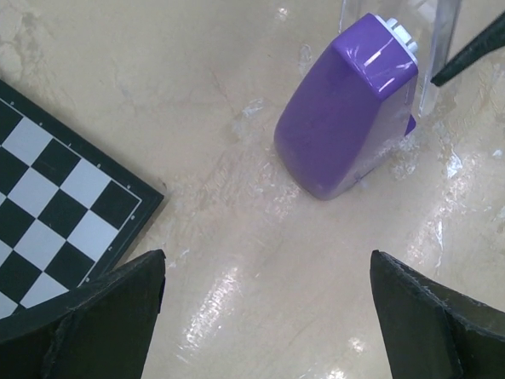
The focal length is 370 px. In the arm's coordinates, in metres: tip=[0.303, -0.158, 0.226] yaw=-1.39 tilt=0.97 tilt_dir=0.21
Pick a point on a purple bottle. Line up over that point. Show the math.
Purple bottle: at (347, 118)
Spot straight below the gripper: (283, 252)
Error right in the picture ≈ 0.041 m
Error up in the picture ≈ 0.078 m
Picture right, in the arm's axes = (cos(yaw), sin(yaw)) = (cos(-1.39), sin(-1.39)) = (0.180, -0.984)
Picture up, in the arm's axes = (-sin(yaw), cos(yaw)) = (0.984, 0.180)
Move = error right * picture right + error up * picture up = 0.041 * (0.180, -0.984) + 0.078 * (0.984, 0.180) = (0.084, -0.026) m
New position = tip + move = (0.303, -0.158) + (0.084, -0.026) = (0.387, -0.184) m
Distance to move = sqrt(0.084^2 + (-0.026)^2) = 0.088 m
Lined up already (within 0.02 m)? 0.088 >= 0.02, so no
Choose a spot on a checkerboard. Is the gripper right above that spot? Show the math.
Checkerboard: at (35, 210)
Spot straight below the gripper: (283, 252)
Error right in the picture ≈ -0.234 m
Error up in the picture ≈ 0.037 m
Picture right, in the arm's axes = (cos(yaw), sin(yaw)) = (cos(-1.39), sin(-1.39)) = (0.180, -0.984)
Picture up, in the arm's axes = (-sin(yaw), cos(yaw)) = (0.984, 0.180)
Move = error right * picture right + error up * picture up = -0.234 * (0.180, -0.984) + 0.037 * (0.984, 0.180) = (-0.006, 0.237) m
New position = tip + move = (0.303, -0.158) + (-0.006, 0.237) = (0.297, 0.079) m
Distance to move = sqrt((-0.006)^2 + 0.237^2) = 0.237 m
Lined up (within 0.02 m)? 0.237 >= 0.02, so no
